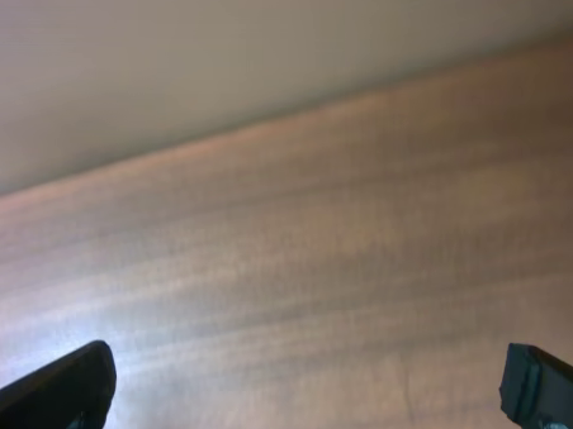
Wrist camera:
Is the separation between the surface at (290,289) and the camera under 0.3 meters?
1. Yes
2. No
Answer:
2
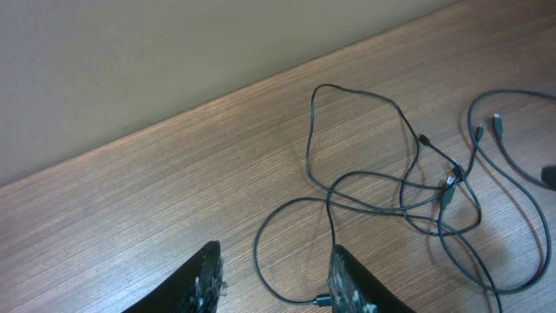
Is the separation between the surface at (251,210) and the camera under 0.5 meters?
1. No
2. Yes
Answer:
2
